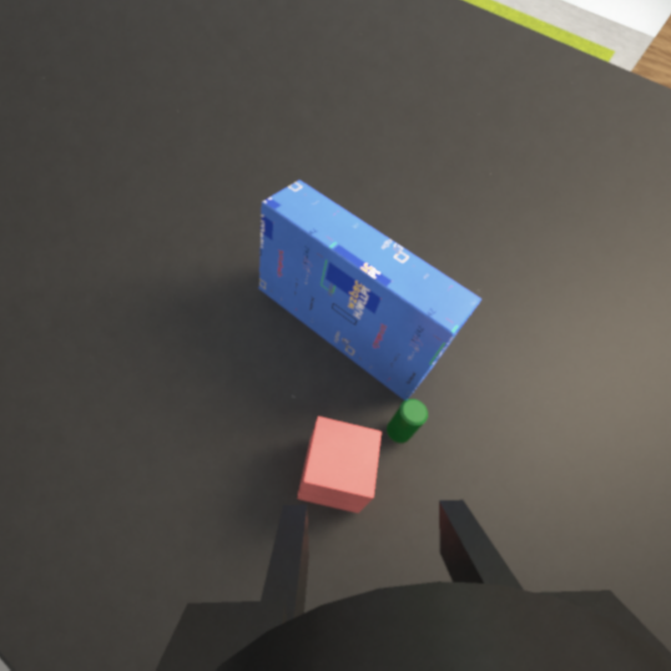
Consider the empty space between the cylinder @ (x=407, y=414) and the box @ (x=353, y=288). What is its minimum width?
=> about 1.4 centimeters
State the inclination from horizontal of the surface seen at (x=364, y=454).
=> about 0°
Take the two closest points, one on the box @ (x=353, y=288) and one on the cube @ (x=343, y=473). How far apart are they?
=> about 4.7 centimeters
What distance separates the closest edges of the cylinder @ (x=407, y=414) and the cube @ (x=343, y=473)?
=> about 1.9 centimeters
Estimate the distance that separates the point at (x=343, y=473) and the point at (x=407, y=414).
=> about 5.3 centimeters
